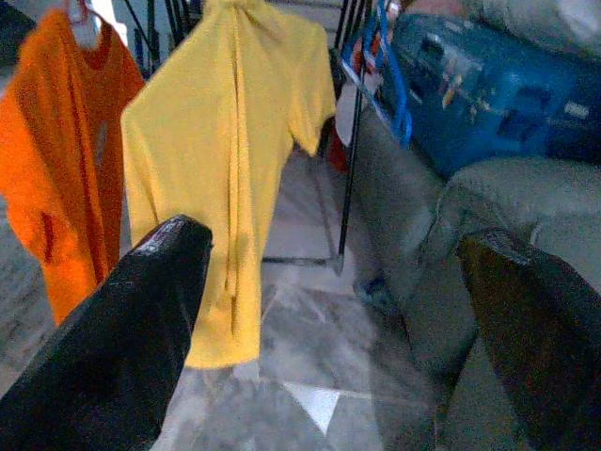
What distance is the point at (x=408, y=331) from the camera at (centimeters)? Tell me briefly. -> Seen from the camera, the point at (x=408, y=331) lies at a depth of 89.4cm.
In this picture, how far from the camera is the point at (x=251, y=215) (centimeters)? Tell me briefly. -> In camera coordinates, the point at (x=251, y=215) has a depth of 55.5cm.
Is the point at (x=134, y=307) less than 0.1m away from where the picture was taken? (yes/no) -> Yes.
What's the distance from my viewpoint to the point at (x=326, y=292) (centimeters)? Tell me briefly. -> Seen from the camera, the point at (x=326, y=292) lies at a depth of 106.0cm.
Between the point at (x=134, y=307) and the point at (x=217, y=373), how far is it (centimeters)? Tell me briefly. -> Straight-line distance, the point at (x=217, y=373) to the point at (x=134, y=307): 87.0cm.
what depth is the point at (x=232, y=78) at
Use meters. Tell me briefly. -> The depth of the point at (x=232, y=78) is 0.467m.
